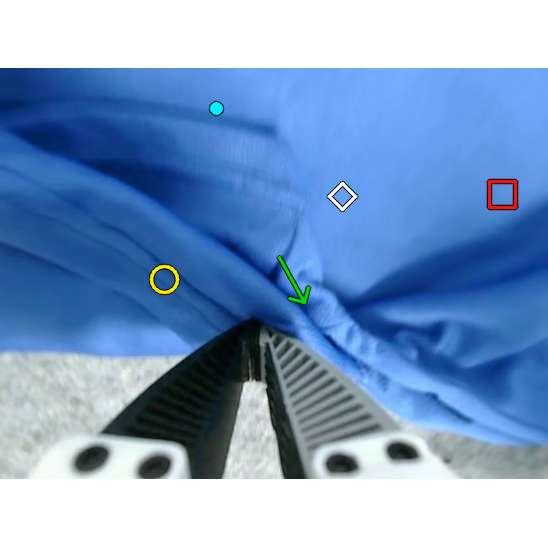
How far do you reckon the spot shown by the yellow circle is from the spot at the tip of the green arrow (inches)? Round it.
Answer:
2 inches
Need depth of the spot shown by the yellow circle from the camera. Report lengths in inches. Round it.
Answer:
5 inches
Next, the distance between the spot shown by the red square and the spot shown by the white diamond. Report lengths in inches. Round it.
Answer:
2 inches
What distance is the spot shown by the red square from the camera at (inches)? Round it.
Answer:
4 inches
